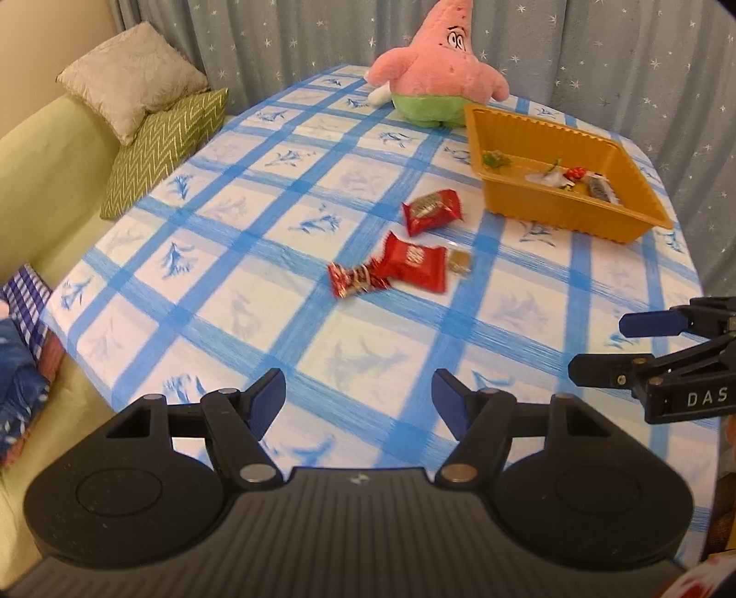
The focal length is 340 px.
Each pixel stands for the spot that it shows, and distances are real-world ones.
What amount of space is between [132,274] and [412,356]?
32.4cm

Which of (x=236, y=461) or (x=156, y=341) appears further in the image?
(x=156, y=341)

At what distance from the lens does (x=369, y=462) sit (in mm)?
225

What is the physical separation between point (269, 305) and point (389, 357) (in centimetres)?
12.0

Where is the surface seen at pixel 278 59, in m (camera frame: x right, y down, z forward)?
(-0.247, -0.712, 0.857)

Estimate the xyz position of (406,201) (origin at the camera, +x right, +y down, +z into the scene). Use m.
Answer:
(0.057, -0.108, 0.400)

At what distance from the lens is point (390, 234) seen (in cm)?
31.9

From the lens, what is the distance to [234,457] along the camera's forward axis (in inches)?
2.52

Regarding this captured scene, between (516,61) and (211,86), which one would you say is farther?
(211,86)

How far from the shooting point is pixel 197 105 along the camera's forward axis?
866mm

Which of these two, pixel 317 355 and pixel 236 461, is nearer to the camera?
pixel 236 461

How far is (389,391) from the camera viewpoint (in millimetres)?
260

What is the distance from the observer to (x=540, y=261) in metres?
0.339

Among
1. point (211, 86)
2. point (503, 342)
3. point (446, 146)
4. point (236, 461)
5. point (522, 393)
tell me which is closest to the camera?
point (236, 461)

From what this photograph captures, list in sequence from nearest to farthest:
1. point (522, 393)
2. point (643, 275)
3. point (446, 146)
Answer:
point (522, 393) → point (643, 275) → point (446, 146)

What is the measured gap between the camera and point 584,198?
302 mm

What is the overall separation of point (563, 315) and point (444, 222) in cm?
15.9

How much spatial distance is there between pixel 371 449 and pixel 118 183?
1092mm

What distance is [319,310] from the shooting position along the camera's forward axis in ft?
1.011

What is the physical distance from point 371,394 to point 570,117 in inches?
29.76

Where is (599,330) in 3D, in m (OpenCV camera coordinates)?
(0.241, 0.039, 0.281)

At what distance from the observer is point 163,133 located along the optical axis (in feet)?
2.655

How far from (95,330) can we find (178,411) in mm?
316
